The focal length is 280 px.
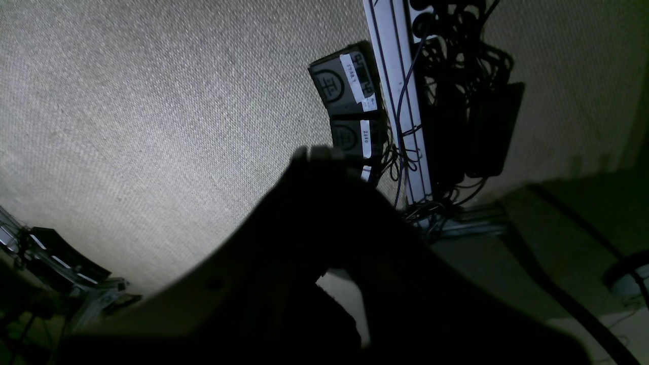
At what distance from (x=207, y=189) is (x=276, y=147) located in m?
0.26

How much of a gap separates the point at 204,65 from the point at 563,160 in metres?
0.77

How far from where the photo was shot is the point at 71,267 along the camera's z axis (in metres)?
1.01

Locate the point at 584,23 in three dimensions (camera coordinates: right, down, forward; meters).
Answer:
(0.418, -0.257, 0.440)

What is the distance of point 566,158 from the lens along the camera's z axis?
0.59 m

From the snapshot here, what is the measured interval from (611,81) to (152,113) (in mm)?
909

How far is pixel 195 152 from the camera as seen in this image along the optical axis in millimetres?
679

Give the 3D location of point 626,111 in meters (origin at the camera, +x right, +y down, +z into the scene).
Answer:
(0.567, -0.134, 0.513)

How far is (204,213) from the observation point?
0.82 metres

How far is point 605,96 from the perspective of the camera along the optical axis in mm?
502

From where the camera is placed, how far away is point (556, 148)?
0.58m

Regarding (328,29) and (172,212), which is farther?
(172,212)

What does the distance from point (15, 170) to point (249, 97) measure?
80.4 cm

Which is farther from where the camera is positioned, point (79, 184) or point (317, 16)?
point (79, 184)

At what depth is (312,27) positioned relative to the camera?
1.565 ft

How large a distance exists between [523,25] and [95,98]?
85.8cm

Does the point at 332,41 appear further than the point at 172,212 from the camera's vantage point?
No

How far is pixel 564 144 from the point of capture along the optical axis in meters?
0.57

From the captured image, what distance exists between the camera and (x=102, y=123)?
0.66 meters

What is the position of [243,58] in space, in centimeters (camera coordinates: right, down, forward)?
(-15.5, -23.4, 52.2)

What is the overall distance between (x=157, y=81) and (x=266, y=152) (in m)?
0.26
